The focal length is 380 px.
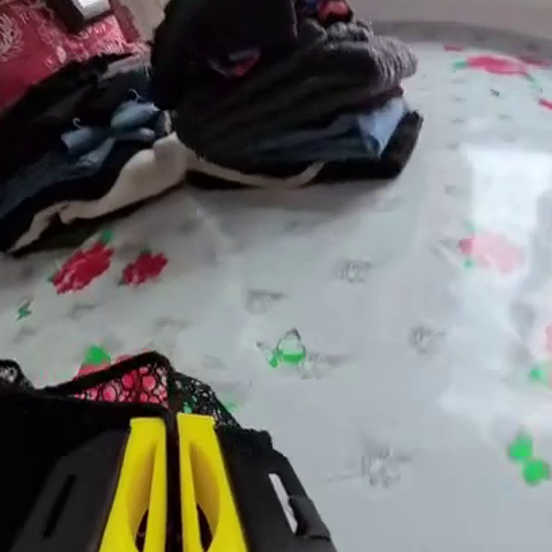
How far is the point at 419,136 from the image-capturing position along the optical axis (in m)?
0.762

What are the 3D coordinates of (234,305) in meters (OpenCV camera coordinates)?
(-0.055, 0.038, 0.502)

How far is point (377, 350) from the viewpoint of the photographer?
410 mm

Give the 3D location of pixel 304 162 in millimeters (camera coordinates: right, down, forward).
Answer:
(55, -196, 678)

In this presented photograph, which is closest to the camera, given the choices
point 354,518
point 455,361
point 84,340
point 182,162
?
point 354,518

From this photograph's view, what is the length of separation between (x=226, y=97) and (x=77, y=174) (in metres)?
0.339

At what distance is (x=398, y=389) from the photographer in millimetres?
370

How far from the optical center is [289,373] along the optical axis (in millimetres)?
406

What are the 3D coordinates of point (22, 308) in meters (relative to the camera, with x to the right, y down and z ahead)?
(-0.517, 0.035, 0.670)

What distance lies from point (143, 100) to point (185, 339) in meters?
0.691

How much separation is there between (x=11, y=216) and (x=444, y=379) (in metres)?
0.934

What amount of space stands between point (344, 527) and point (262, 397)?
0.521 feet

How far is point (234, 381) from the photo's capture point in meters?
0.409

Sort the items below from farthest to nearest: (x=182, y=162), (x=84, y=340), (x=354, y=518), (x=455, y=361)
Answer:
1. (x=182, y=162)
2. (x=84, y=340)
3. (x=455, y=361)
4. (x=354, y=518)

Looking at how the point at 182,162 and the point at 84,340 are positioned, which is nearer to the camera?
the point at 84,340

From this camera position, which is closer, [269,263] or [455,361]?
[455,361]

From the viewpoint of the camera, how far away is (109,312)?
56.1cm

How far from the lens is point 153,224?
73.4 centimetres

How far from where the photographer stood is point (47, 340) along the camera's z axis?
558mm

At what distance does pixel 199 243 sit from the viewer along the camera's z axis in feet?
2.084

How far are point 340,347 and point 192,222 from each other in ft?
1.291

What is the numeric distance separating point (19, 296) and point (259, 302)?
57.3 cm

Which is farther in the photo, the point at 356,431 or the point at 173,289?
the point at 173,289
